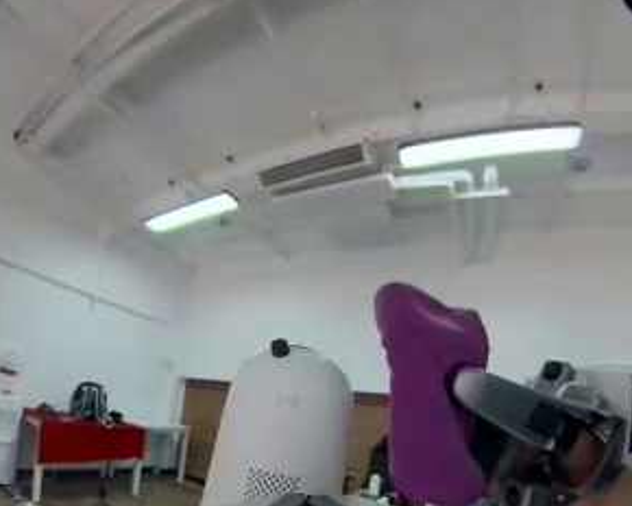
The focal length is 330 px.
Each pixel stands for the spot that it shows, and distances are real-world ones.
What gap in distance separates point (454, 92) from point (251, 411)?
2981mm

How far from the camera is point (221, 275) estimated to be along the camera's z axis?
4958 mm

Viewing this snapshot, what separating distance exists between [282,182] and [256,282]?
87.76 inches

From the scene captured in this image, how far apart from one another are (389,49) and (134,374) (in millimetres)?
4573

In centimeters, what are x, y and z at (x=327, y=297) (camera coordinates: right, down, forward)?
(15.1, 54.2, 404.0)

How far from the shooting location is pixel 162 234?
4647 millimetres

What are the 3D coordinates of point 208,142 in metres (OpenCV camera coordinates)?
(-1.085, -1.161, 3.358)

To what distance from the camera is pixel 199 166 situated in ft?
11.998

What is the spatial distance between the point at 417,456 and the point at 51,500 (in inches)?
146.65

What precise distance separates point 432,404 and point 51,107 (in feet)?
13.028

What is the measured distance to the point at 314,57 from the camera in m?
2.479

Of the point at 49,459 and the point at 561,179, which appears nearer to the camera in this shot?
the point at 49,459

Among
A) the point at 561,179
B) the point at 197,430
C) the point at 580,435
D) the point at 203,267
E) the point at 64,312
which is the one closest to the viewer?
the point at 580,435

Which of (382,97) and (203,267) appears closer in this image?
(382,97)

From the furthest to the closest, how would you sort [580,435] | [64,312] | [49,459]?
[64,312] → [49,459] → [580,435]

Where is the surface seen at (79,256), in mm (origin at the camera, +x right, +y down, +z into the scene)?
(-2954, -88, 3667)

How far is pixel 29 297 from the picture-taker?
118.10 inches

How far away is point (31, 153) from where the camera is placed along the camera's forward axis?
3211 millimetres

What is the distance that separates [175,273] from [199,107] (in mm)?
2826

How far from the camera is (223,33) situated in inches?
93.33

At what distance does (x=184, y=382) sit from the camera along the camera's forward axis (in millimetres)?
4397

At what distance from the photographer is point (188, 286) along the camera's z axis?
16.911 feet

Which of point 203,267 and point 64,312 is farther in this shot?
point 203,267
